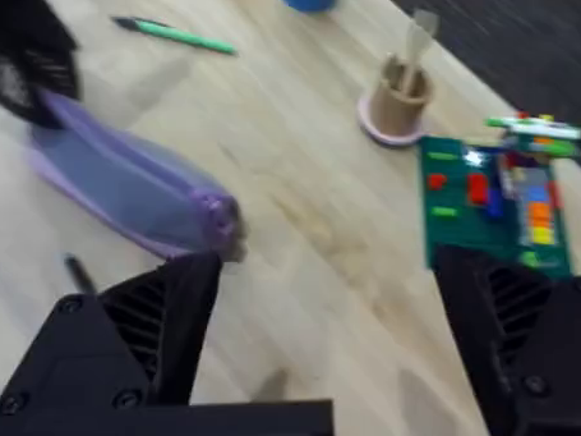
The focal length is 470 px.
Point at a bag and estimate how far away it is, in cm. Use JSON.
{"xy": [135, 182], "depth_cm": 38.2}
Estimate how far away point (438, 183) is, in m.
0.506
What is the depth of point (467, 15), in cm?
186.9
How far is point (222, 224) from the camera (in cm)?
40.3
